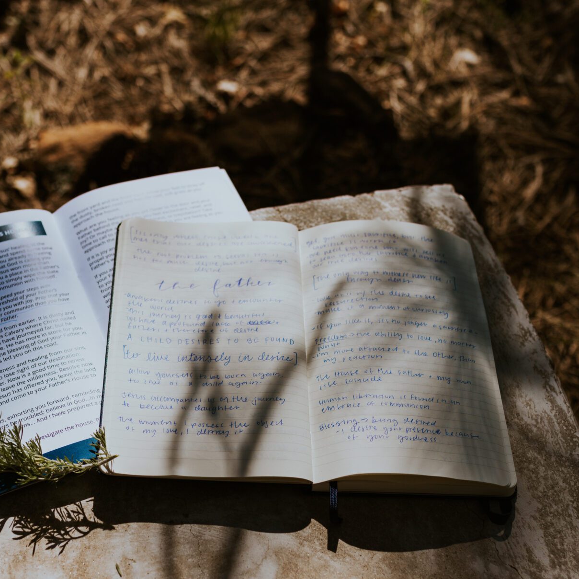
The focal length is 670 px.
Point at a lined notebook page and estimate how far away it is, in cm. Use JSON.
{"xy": [399, 355], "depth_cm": 44.0}
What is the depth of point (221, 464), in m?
0.409
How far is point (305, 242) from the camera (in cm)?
49.4
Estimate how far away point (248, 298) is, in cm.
46.2
